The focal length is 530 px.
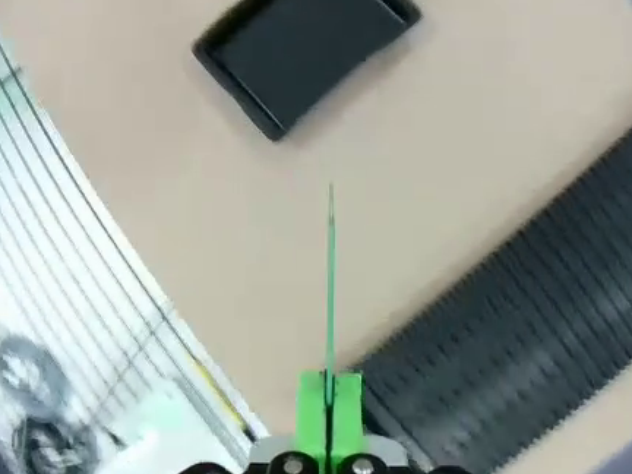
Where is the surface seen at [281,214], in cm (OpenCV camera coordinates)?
(-3.4, -2.3, 52.5)

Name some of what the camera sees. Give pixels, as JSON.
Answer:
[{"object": "BCB", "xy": [329, 265]}]

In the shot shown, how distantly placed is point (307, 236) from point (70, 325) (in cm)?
43.9

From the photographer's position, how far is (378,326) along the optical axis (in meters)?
0.51

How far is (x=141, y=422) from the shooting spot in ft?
2.27

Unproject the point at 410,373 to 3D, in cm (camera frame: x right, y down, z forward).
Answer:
(9.1, 13.1, 48.8)

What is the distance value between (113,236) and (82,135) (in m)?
0.19

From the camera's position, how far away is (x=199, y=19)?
52.9cm

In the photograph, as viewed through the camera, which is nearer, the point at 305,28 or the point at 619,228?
the point at 619,228

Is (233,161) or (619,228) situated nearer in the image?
(619,228)

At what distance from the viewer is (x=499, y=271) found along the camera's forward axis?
18.52 inches

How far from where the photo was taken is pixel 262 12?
51.4 centimetres

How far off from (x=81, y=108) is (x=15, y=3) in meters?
0.21

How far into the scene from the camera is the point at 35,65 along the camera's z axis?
56.6 cm

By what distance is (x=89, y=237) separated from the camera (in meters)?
0.71

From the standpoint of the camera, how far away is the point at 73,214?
71.5 cm

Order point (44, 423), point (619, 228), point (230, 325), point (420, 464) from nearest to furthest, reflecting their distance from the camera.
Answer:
point (619, 228), point (420, 464), point (230, 325), point (44, 423)

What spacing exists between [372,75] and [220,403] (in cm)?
46.9
